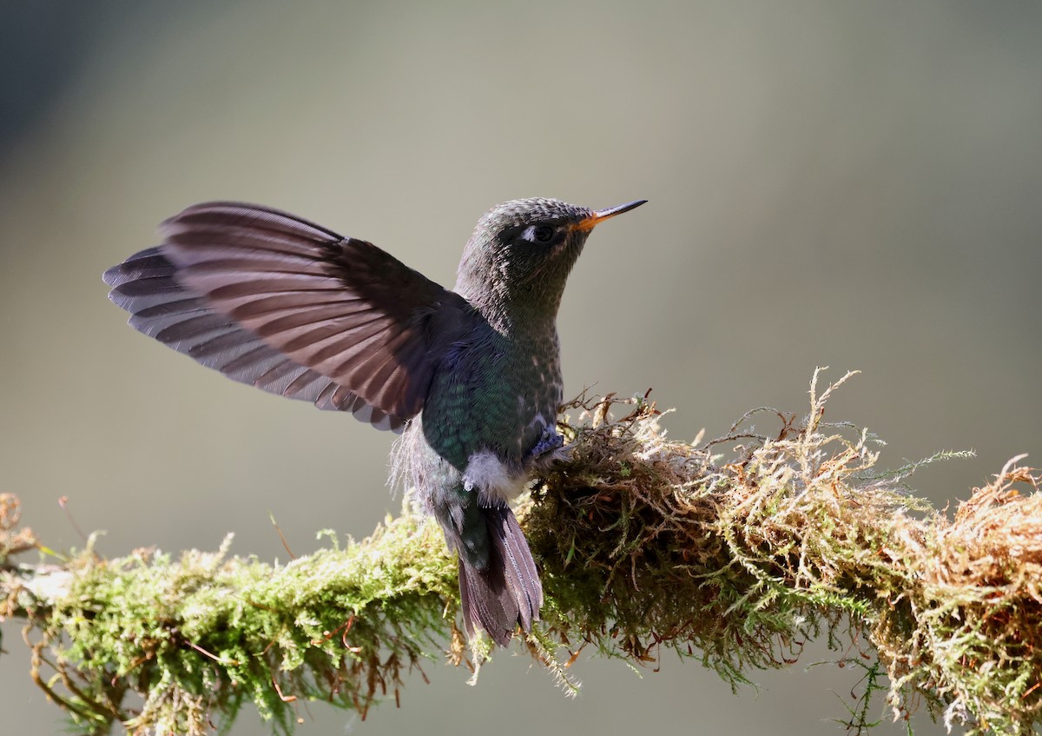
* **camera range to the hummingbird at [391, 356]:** 27.2cm
